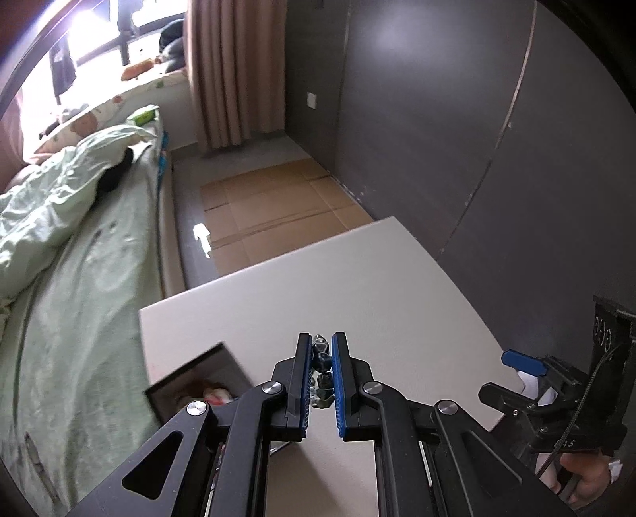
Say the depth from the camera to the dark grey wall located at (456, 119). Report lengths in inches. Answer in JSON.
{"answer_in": 18.9}

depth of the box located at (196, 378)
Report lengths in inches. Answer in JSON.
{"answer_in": 8.2}

